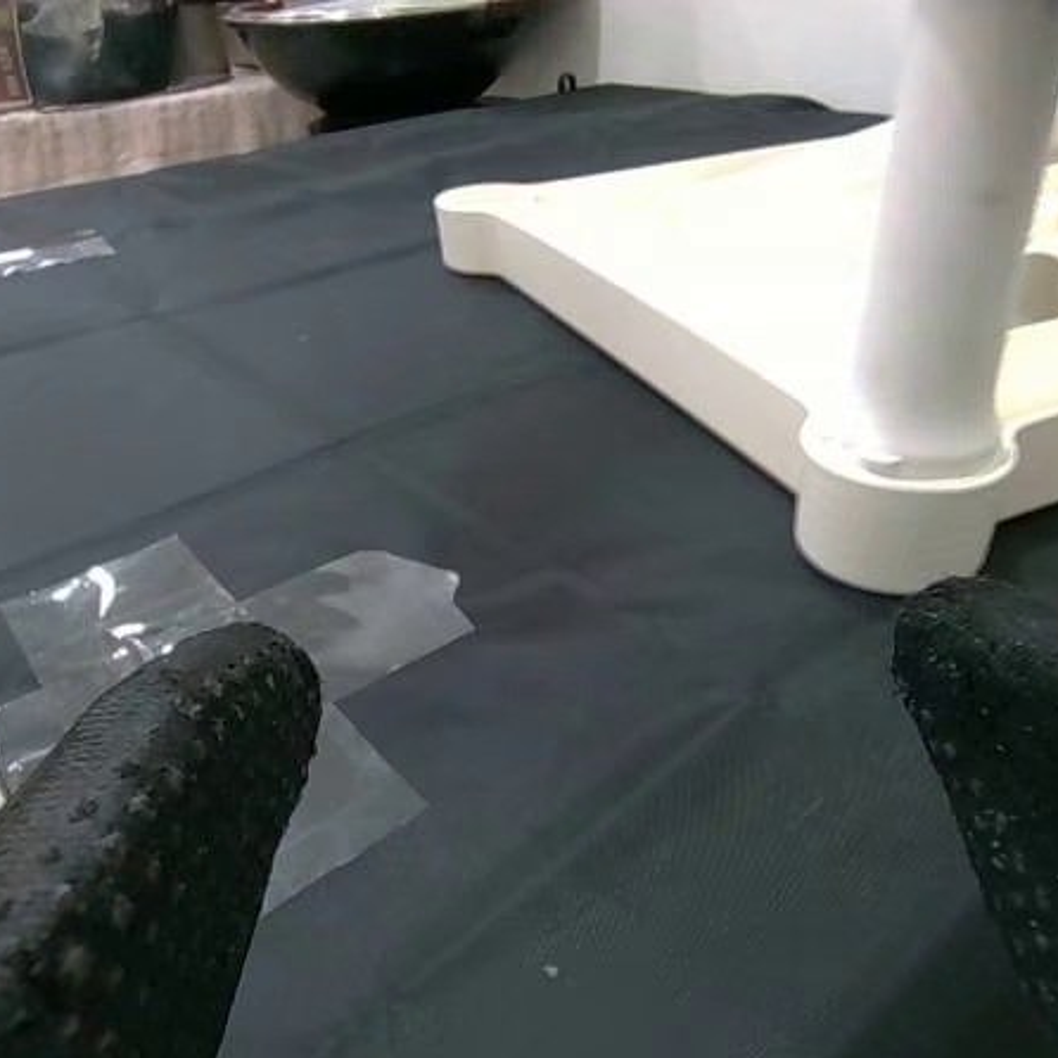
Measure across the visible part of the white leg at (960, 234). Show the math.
True size ≈ 3.2 cm
Edge pixels: (880, 221), (1023, 245)
Size in the image = √((1023 − 880)² + (245 − 221)²) = 145 px
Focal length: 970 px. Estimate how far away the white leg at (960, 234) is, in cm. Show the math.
Distance from the camera = focal length × true size / size in the image = 970 × 3.2 / 145 = 21.4 cm
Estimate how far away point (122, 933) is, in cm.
6.2
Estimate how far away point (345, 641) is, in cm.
26.0
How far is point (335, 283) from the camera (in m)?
0.496
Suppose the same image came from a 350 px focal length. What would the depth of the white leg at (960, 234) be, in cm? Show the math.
Distance from the camera = focal length × true size / size in the image = 350 × 3.2 / 145 = 7.7 cm
